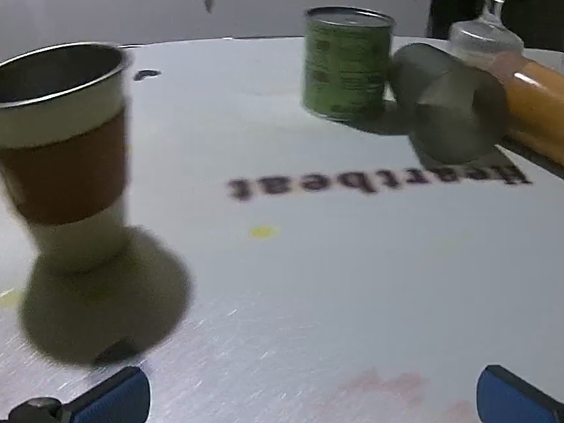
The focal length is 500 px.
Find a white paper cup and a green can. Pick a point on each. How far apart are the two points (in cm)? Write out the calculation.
White paper cup: at (50, 108), depth ≈ 17.2 cm
Green can: at (348, 42), depth ≈ 34.5 cm
Difference in the image plane ≈ 16.5 cm
Depth difference = 34.5 − 17.2 = 17.3 cm
Total distance = √(difference in the image plane² + depth difference²) = √(16.5² + 17.3²) = 23.9 cm
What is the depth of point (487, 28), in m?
0.390
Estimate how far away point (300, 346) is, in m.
0.213
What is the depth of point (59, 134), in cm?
18.1
